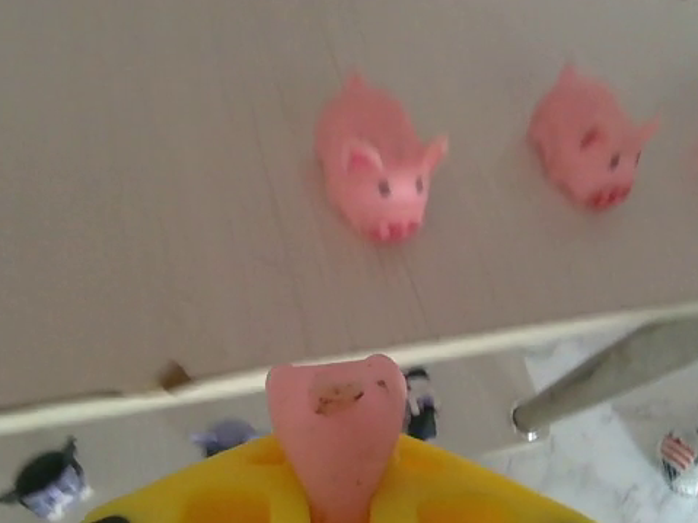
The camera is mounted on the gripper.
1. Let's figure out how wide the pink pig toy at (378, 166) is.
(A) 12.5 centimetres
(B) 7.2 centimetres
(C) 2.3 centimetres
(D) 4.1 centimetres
(D) 4.1 centimetres
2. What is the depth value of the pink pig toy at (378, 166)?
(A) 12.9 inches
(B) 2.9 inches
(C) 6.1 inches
(C) 6.1 inches
